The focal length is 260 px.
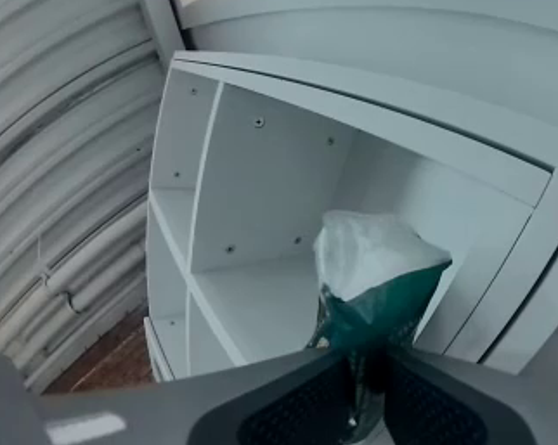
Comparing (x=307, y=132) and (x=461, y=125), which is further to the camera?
(x=307, y=132)

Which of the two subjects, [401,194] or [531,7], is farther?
[401,194]

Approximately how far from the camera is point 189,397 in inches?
2.74

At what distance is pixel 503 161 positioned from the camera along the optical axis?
0.075 meters

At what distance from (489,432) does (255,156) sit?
0.339 meters

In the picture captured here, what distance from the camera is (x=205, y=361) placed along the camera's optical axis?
485mm

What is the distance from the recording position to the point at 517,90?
0.184m

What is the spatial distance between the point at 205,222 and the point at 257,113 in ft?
0.493

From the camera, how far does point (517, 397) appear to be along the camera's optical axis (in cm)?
4.4

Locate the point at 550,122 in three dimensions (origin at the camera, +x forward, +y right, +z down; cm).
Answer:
(16.4, 27.1, -11.1)

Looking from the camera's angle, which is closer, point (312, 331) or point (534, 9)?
point (534, 9)

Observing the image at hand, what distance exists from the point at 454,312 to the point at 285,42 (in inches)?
24.07

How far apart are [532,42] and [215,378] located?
1.158 feet

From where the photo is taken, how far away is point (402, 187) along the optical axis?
342 mm

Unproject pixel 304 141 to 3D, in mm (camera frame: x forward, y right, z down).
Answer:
(364, 32, -115)

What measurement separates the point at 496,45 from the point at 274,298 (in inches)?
16.50

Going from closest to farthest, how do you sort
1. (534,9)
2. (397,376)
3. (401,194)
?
(397,376) < (534,9) < (401,194)

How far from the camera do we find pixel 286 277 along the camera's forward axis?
411 mm

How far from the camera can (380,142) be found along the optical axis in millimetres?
369

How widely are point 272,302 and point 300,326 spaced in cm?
5.3

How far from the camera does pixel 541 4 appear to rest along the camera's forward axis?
11.7cm

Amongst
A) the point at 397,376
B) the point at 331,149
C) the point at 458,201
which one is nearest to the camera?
the point at 397,376

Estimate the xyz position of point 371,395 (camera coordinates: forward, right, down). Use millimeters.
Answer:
(98, 36, 78)
